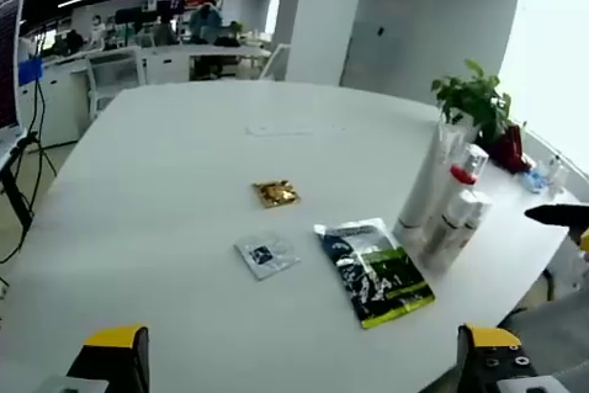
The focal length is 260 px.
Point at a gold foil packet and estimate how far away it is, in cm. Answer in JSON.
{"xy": [276, 194], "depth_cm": 41.5}
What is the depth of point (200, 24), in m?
2.905
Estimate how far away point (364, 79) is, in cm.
319.1
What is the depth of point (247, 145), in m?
0.533
